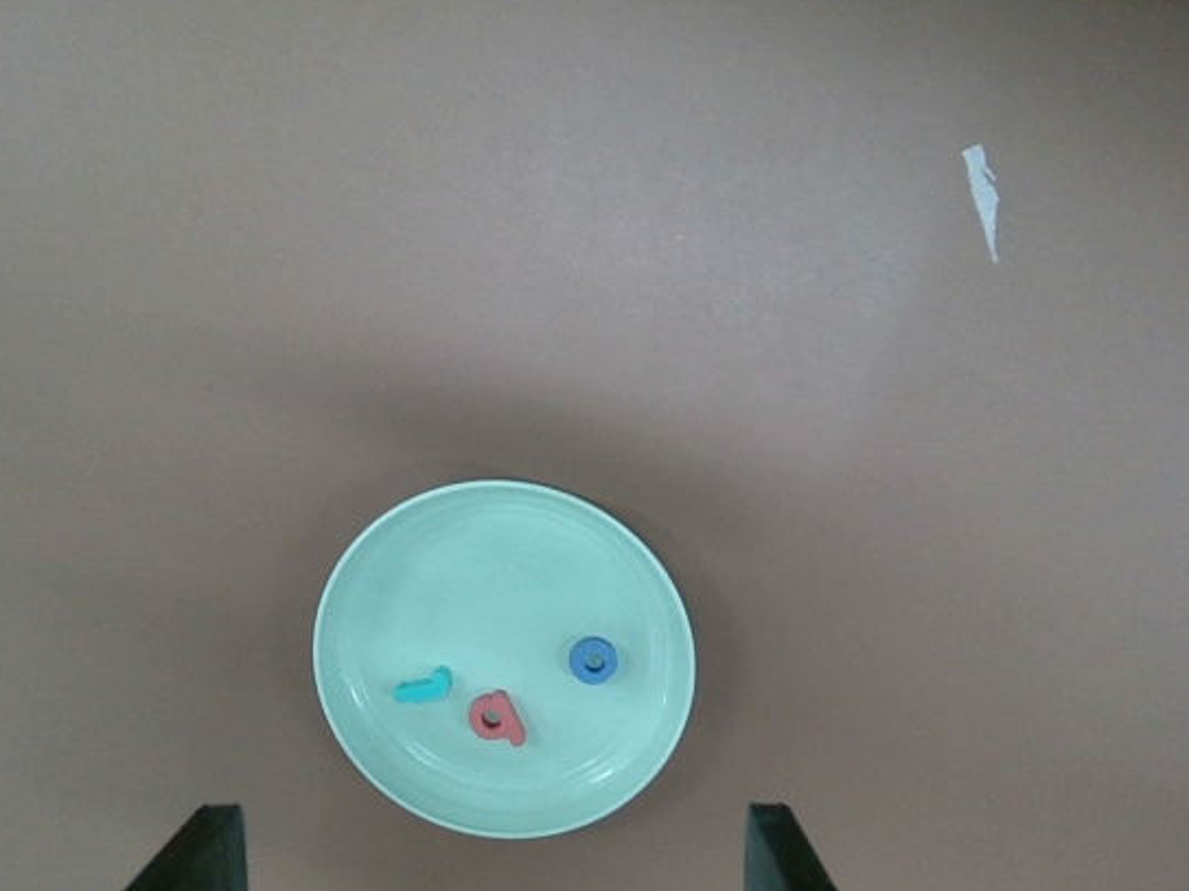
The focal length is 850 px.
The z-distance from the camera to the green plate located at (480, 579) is 452 millimetres.
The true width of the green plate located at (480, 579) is 197 millimetres.
